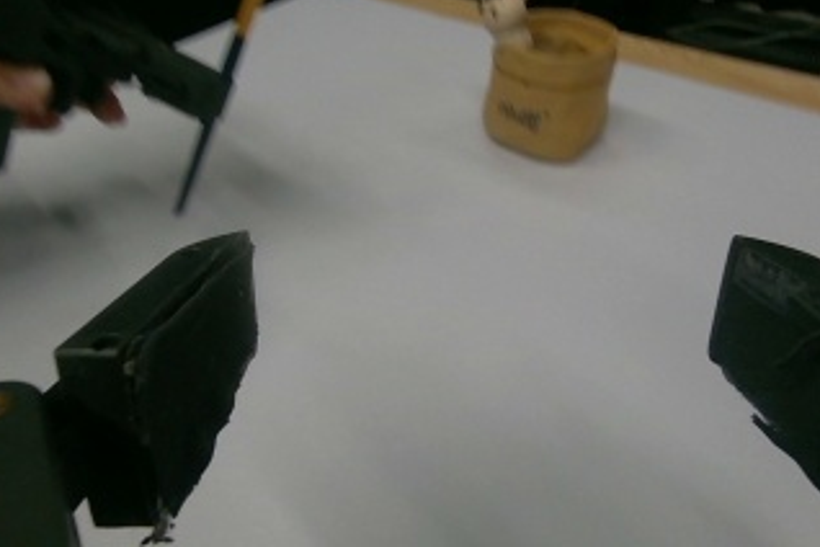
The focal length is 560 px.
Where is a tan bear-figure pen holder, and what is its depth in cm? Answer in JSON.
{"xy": [547, 99], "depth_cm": 34.7}
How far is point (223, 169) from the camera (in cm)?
41.3
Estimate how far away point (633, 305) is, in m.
0.284
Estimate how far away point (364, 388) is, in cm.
26.3
